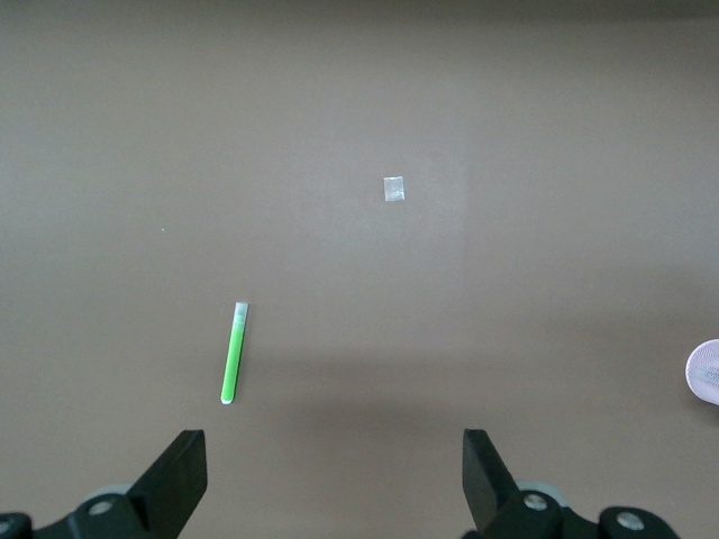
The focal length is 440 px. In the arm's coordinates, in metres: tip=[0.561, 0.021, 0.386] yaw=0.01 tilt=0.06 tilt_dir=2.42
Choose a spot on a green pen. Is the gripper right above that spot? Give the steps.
Green pen: pixel (240, 308)
Where the gripper would land: (369, 308)
Error right in the image ≈ -0.164 m
Error up in the image ≈ 0.002 m
Image right, in the arm's axes = (cos(yaw), sin(yaw)) = (cos(0.01), sin(0.01)) = (1.000, 0.010)
Image up, in the arm's axes = (-sin(yaw), cos(yaw)) = (-0.010, 1.000)
Move = error right · image right + error up · image up = -0.164 · (1.000, 0.010) + 0.002 · (-0.010, 1.000) = (-0.164, 0.000) m
Target = tip + move = (0.561, 0.021) + (-0.164, 0.000) = (0.397, 0.021) m
Length of the move = √((-0.164)² + 0.000²) = 0.164 m
Lined up (within 0.02 m)? 0.164 ≥ 0.02, so no
